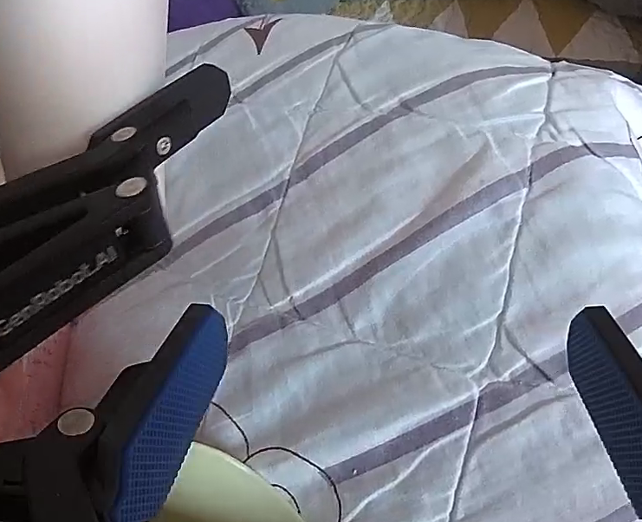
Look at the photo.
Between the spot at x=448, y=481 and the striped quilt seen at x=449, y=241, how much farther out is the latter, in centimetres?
2.7 cm.
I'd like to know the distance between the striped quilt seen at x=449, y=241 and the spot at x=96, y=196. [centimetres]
13.1 cm.
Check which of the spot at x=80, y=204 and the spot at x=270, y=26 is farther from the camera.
The spot at x=270, y=26.
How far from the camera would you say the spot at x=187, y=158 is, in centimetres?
28.4 cm.
